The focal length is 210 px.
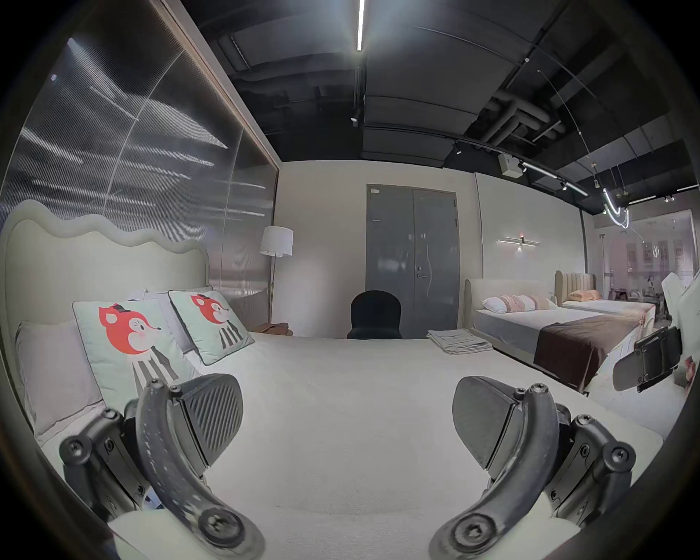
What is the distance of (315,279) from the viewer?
2851mm

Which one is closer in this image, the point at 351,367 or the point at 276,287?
the point at 351,367

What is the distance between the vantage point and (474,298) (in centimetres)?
264.5

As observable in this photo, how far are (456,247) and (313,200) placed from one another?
225.3cm

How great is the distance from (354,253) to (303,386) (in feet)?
7.665

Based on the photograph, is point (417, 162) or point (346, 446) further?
point (417, 162)

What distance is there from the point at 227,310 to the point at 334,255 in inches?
76.72

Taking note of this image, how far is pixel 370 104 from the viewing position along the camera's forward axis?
170.8cm

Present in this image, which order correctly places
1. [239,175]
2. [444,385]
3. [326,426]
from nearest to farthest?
[326,426]
[444,385]
[239,175]

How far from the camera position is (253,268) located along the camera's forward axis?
91.40 inches

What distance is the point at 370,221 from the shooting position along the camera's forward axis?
2888 mm

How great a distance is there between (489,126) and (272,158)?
3541mm

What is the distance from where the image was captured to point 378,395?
2.080ft

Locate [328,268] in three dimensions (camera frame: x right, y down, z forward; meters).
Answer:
(-0.294, -0.165, 2.863)

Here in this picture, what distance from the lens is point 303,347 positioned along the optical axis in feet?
3.677

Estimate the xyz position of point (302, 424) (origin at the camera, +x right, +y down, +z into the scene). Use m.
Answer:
(-0.127, 0.387, 0.465)

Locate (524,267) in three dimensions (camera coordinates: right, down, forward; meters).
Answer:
(3.069, -0.215, 2.837)

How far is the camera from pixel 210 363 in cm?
74.1

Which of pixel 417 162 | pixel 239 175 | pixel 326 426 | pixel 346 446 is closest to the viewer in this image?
pixel 346 446

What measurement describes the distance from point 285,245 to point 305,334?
1.313 meters

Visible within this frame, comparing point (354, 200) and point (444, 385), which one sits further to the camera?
point (354, 200)

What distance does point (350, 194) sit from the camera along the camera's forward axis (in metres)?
2.886

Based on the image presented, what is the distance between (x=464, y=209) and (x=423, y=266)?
48.01 inches
